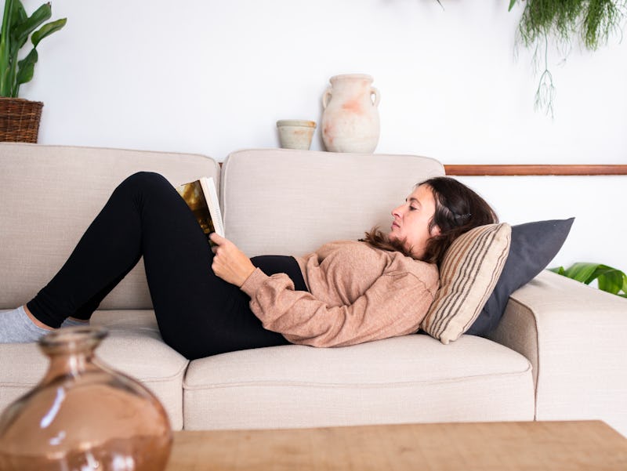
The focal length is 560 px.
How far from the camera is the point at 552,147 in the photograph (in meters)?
2.32

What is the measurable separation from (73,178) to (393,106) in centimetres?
125

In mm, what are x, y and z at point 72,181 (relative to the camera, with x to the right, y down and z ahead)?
(-708, -159, 1638)

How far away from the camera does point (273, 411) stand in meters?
1.11

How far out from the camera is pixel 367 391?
44.3 inches

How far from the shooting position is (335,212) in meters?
1.72

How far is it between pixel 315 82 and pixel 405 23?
1.42 feet

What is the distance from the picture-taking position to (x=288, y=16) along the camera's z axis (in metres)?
2.18

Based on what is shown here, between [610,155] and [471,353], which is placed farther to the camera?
[610,155]

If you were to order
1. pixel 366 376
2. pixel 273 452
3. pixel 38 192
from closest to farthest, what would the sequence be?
pixel 273 452
pixel 366 376
pixel 38 192

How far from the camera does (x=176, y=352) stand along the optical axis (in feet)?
4.14

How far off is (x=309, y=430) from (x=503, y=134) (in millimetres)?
1876

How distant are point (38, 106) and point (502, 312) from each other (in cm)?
169

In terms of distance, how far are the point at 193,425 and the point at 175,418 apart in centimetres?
4

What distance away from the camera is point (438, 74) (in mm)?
2254

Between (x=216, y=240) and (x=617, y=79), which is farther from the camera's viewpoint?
(x=617, y=79)

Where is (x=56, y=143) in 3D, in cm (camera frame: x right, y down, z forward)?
(-98, -35, 214)

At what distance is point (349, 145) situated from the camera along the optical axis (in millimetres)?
2049

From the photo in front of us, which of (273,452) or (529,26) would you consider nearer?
(273,452)

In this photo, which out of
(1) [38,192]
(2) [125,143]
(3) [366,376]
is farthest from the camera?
(2) [125,143]

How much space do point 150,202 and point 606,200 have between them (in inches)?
74.7

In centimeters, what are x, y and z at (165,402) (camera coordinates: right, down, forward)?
(-29, 33, 110)

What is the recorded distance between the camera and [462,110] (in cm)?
228
